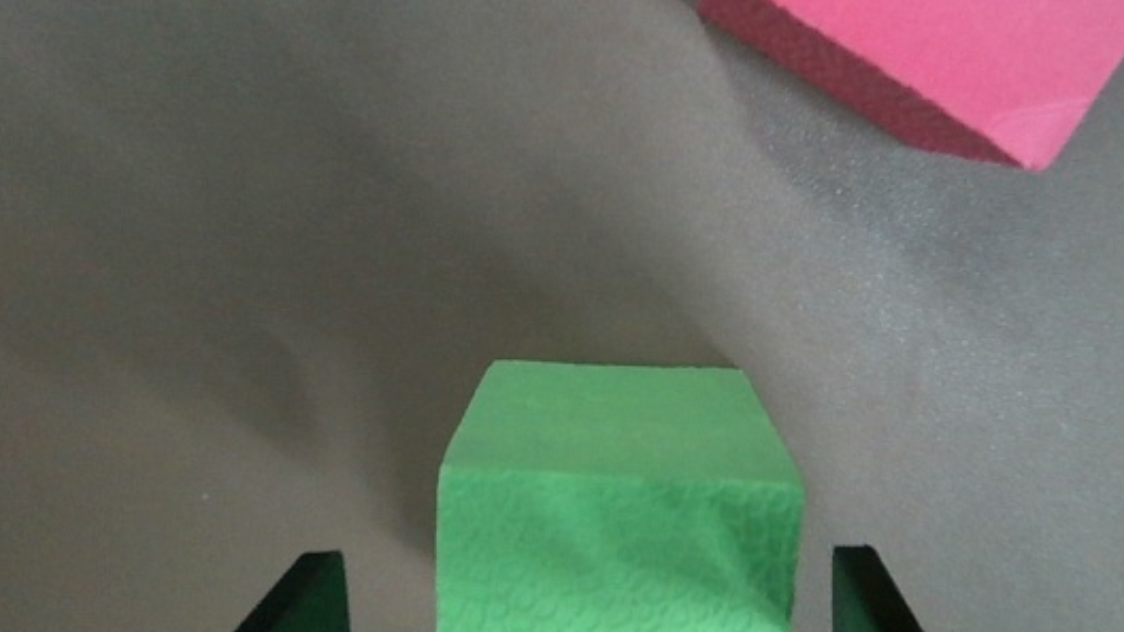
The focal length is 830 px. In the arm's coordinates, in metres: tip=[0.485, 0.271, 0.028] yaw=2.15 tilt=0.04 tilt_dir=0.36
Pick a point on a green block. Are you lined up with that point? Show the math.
Green block: pixel (612, 586)
Where the gripper would land: (591, 558)
Offset right in the image ≈ 0.005 m
Offset up in the image ≈ 0.010 m, ignoring height (the point only appears below the landing spot because of the viewpoint)
Image right, in the arm's axes = (cos(yaw), sin(yaw)) = (cos(2.15), sin(2.15)) = (-0.547, 0.837)
Image up, in the arm's axes = (-sin(yaw), cos(yaw)) = (-0.837, -0.547)
Move = offset right × image right + offset up × image up = 0.005 × (-0.547, 0.837) + 0.010 × (-0.837, -0.547) = (-0.011, -0.001) m
Goal = tip + move = (0.485, 0.271) + (-0.011, -0.001) = (0.474, 0.270) m
Distance to move = √((-0.011)² + (-0.001)²) = 0.011 m
Lined up (within 0.02 m)? 0.011 < 0.02, so yes
